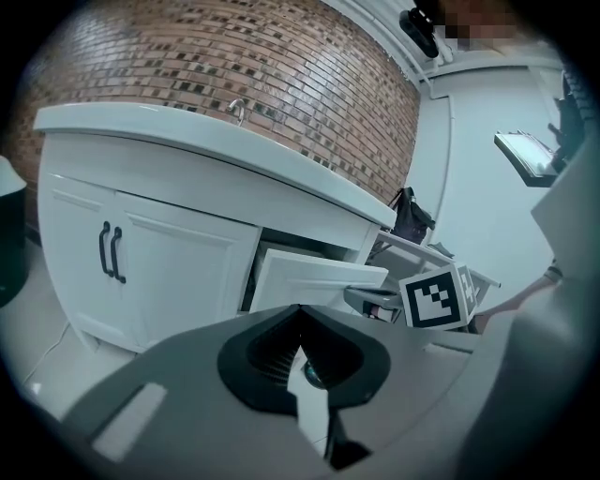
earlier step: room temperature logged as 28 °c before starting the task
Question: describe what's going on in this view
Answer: a dark gripper is in the foreground, facing a white cabinet with a counter on top and a brick-patterned wall behind it. a cube with a black and white marker sits to the right, near what looks like another gripper device. parts of people are visible along the right side.

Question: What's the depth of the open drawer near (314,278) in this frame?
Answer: Measured from the camera, the open drawer near (314,278) is 21.3 cm away.

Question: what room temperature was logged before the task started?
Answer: the logged room temperature was 28 °c.

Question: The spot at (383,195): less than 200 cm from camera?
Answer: yep

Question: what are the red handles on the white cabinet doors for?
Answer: the handles are black, for opening the doors

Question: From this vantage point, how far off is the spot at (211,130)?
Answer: The spot at (211,130) has a depth from the camera of 15.2 cm.

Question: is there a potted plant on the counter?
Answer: no, there's no potted plant on the counter.

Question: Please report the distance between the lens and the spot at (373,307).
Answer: The depth of the spot at (373,307) is 18.0 cm.

